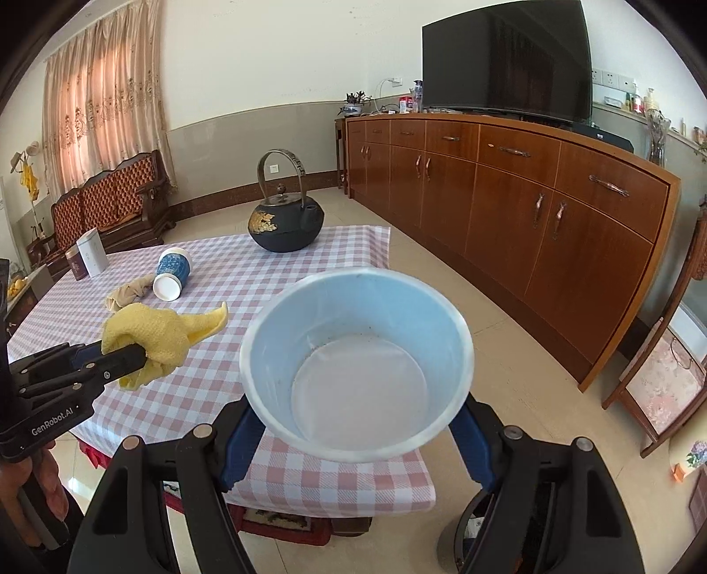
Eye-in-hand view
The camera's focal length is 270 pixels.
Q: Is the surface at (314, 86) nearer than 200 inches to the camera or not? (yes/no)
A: yes
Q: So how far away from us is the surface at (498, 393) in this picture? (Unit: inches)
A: Its depth is about 28.8 inches.
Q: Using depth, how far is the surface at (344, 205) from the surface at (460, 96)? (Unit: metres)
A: It's about 1.347 metres.
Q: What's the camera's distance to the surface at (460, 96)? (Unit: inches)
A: Roughly 43.4 inches.
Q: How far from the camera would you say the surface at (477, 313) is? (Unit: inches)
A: Around 40.7 inches.
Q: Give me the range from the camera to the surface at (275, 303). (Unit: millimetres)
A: The depth is 112 millimetres.
